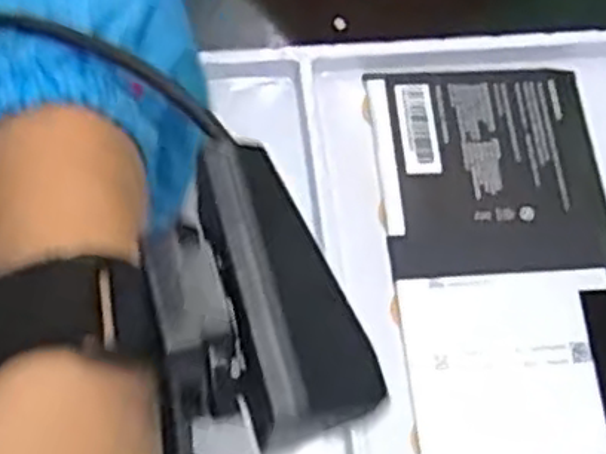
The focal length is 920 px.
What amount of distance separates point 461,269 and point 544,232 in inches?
1.54

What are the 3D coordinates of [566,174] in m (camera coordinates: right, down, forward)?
(0.108, -0.022, 0.371)

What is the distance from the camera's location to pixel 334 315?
212 millimetres

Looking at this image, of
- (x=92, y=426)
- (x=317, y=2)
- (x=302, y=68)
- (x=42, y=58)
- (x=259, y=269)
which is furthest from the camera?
(x=317, y=2)

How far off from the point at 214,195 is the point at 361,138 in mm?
171

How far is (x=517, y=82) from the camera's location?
39.2 centimetres

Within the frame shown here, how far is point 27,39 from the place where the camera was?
249 mm

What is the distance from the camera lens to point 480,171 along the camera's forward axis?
1.205ft

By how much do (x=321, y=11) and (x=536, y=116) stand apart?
4.82 inches

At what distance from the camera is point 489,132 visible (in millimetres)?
377

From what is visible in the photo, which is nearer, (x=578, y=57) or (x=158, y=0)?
(x=158, y=0)

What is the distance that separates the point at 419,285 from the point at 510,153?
0.236ft

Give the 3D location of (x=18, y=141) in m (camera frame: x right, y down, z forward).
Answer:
(-0.069, -0.021, 0.232)

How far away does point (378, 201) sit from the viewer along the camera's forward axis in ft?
1.184

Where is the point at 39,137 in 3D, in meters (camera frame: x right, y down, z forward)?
(-0.064, -0.022, 0.232)

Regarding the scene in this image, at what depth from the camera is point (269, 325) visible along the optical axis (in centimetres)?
20.3

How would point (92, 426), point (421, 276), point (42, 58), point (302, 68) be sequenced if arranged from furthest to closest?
point (302, 68) → point (421, 276) → point (42, 58) → point (92, 426)

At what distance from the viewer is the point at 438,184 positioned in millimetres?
366

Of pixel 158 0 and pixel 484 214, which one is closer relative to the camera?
pixel 158 0

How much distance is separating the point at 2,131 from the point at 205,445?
129mm

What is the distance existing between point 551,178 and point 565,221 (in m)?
0.019

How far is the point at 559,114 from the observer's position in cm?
38.6

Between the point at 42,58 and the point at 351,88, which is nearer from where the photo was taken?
the point at 42,58
